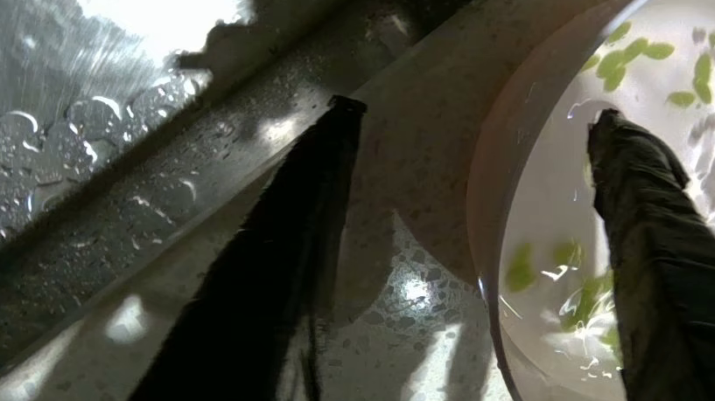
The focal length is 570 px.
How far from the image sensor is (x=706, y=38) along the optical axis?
0.142 m

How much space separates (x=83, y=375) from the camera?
15.5 centimetres

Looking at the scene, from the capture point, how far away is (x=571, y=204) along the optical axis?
0.493 feet

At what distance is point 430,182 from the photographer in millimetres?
154

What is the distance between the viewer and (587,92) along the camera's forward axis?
14.7 centimetres

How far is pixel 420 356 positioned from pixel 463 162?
0.061m

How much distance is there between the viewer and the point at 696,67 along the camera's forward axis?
14.6cm

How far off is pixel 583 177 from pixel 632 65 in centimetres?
3.3

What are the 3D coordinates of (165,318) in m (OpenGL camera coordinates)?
(-0.048, -0.030, -0.154)

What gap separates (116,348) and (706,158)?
16.8cm

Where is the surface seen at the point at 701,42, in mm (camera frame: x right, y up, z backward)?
(92, 42, -143)

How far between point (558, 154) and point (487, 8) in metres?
0.042

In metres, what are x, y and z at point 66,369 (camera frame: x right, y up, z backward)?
(-0.073, -0.042, -0.154)

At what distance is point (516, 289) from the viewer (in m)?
0.151

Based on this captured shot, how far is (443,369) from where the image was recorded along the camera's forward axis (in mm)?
176

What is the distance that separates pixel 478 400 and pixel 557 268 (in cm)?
5.5

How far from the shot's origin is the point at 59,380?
0.154 metres
